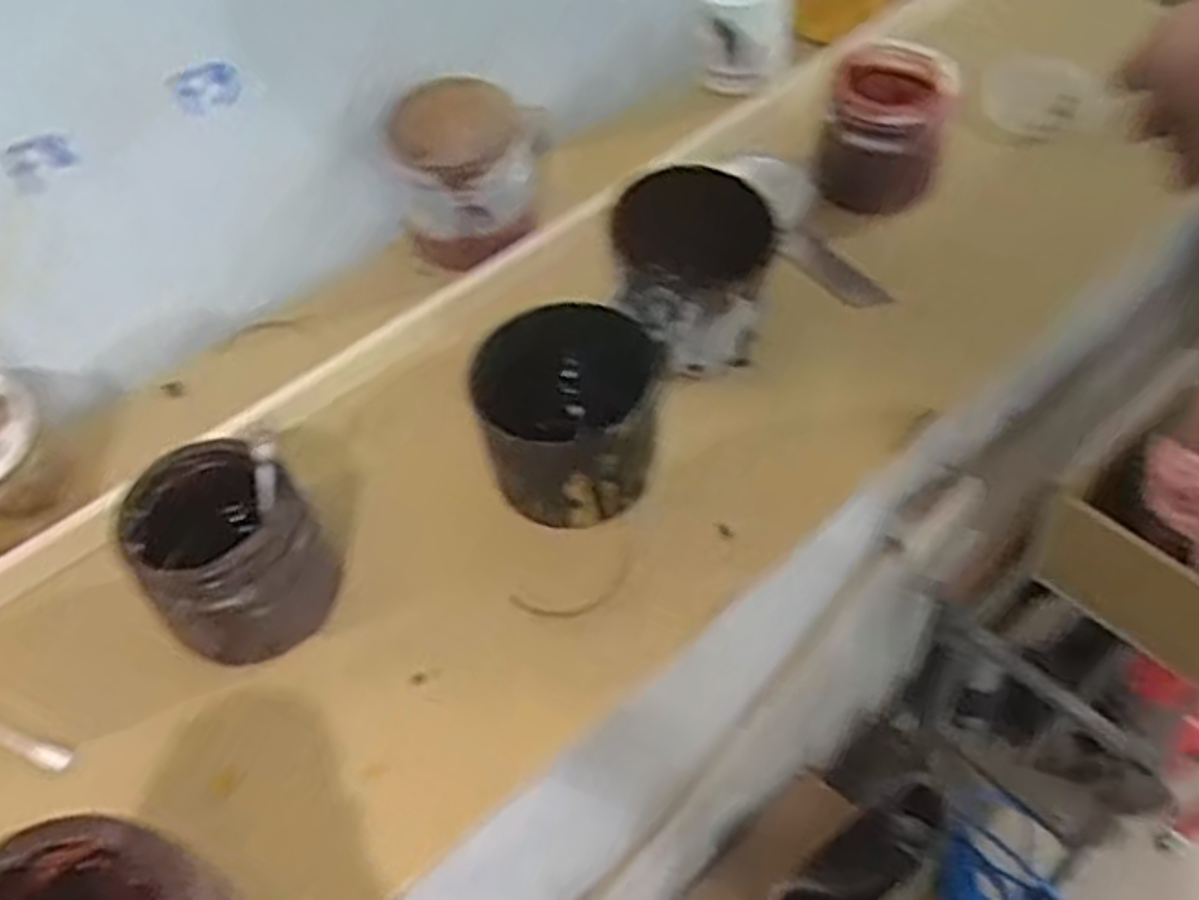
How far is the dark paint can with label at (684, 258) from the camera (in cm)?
41.4
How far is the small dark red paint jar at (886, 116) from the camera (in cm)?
47.1
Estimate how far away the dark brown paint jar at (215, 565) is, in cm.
34.0
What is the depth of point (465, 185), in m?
0.424
